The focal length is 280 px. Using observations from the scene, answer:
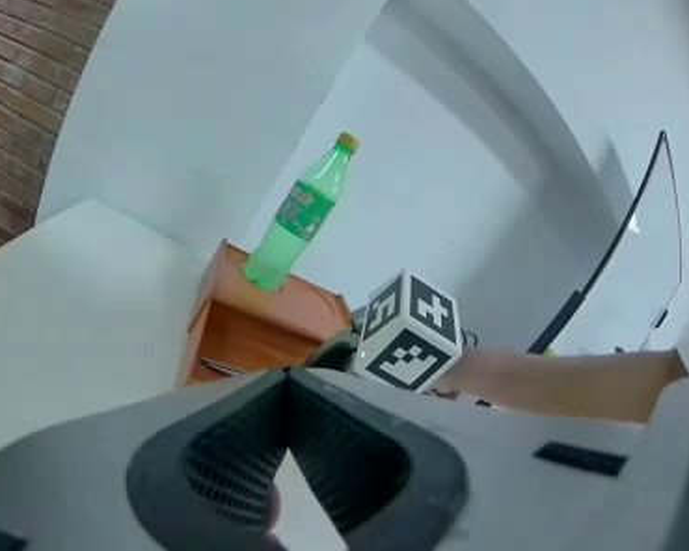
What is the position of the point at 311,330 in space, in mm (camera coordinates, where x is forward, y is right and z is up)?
(393, -44, -77)

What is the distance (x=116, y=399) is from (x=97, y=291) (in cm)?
14.3

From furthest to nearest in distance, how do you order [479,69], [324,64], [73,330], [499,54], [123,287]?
[479,69] → [499,54] → [324,64] → [123,287] → [73,330]

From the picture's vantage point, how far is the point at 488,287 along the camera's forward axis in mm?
1012

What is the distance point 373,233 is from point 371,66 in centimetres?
42.7

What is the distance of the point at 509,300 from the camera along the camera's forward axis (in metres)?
1.084

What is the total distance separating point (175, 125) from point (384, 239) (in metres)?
0.593

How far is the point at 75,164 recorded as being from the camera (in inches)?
13.12

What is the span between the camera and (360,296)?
34.22 inches

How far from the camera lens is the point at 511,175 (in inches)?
31.92

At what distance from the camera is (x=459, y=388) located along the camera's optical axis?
0.291 metres

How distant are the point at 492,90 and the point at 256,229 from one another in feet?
2.479

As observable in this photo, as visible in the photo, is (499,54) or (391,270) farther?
(391,270)

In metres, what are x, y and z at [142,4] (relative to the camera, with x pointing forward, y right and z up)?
(0.248, -0.305, 0.438)

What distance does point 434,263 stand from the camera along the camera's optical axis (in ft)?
2.900

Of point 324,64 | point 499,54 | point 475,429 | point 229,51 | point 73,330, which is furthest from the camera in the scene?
point 499,54

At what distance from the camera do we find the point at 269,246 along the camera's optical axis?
36.4 cm

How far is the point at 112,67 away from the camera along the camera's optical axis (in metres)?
0.282

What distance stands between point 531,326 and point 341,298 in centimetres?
113.0

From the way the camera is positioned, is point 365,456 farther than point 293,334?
No

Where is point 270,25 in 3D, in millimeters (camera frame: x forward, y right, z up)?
(332, -99, 399)

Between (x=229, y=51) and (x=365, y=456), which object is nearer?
(x=365, y=456)

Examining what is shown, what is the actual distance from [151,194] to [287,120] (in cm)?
27.8
